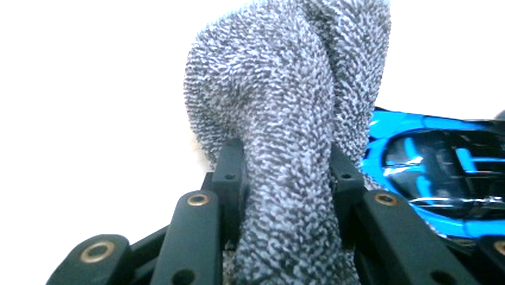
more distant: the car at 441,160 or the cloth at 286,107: the car
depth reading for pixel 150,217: 112 mm
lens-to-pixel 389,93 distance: 174 mm
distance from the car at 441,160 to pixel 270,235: 100 mm
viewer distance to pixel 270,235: 62 mm
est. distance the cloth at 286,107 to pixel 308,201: 28 mm
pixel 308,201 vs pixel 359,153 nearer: pixel 308,201
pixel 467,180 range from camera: 111 mm
